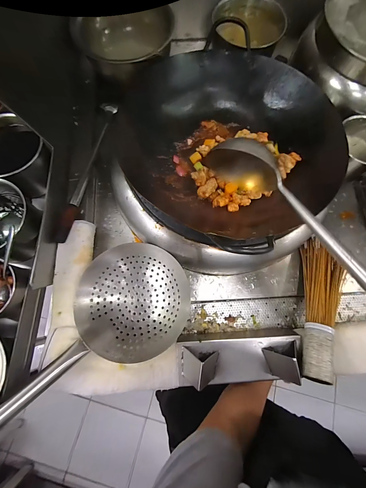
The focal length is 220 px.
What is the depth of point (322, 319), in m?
0.425
